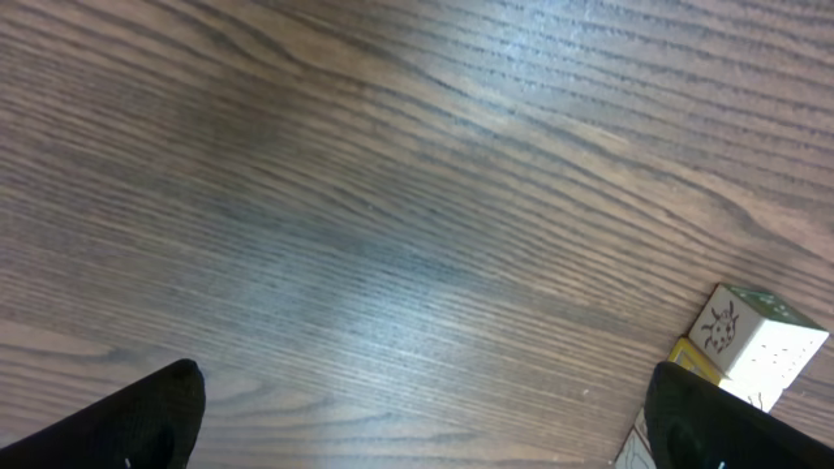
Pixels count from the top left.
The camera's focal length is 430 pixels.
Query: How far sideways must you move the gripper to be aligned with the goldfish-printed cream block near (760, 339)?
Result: right 5.4 inches
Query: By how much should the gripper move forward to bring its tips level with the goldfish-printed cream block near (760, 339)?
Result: about 2.4 inches
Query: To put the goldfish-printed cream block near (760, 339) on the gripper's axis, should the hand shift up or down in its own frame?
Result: down
